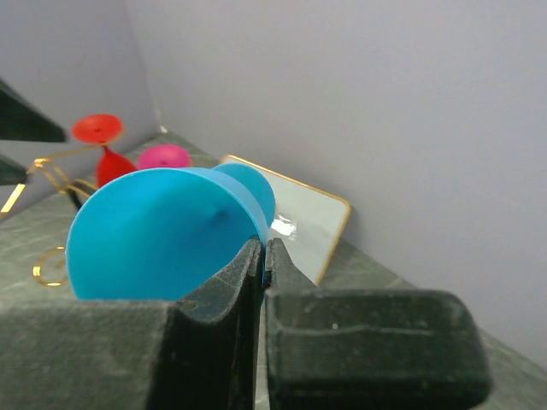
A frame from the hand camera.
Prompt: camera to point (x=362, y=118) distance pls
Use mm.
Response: I'd estimate 554 millimetres.

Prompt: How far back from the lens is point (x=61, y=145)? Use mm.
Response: The camera is 825 millimetres from point (x=61, y=145).

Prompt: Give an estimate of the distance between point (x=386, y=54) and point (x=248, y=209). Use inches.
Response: approx 16.7 inches

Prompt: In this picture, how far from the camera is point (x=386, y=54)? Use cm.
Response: Its depth is about 46.7 centimetres.

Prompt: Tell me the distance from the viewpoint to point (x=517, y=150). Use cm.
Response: That's 42.2 centimetres.

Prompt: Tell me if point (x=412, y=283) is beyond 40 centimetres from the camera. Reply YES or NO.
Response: YES

